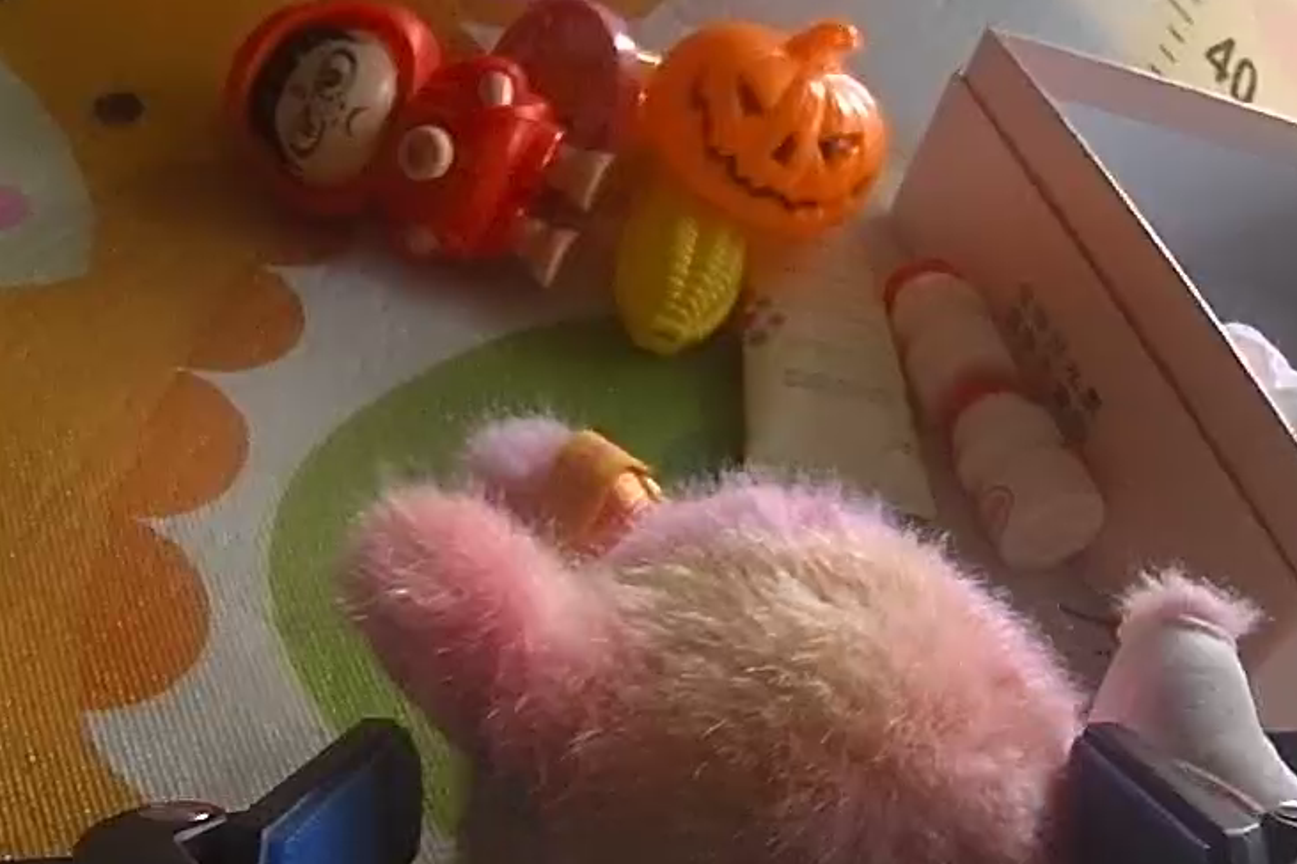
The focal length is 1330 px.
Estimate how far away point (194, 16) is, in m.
0.333
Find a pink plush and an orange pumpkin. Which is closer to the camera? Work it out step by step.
Pink plush: at (756, 841), depth: about 11.4 cm
Orange pumpkin: at (756, 119), depth: about 29.1 cm
Compare the depths: 11.4 < 29.1
Answer: pink plush
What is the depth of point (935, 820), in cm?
11.3
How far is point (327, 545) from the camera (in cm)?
23.0
